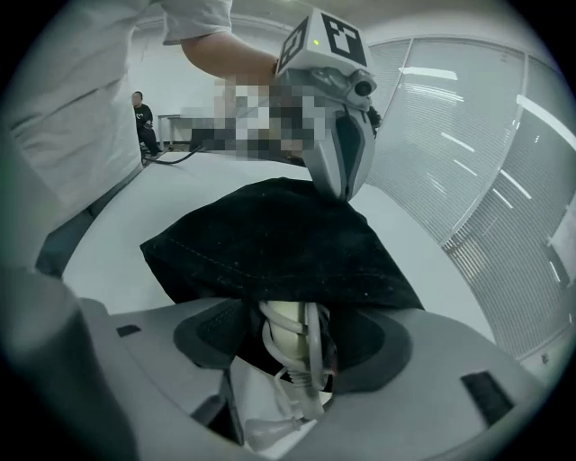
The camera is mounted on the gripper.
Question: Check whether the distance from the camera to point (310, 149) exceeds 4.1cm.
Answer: yes

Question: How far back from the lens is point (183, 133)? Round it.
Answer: approximately 205cm

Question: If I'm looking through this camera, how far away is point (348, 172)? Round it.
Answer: approximately 11cm

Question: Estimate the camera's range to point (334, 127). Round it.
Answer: approximately 10cm

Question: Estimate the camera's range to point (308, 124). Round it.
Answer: approximately 9cm

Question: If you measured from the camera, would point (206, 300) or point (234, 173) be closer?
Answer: point (206, 300)

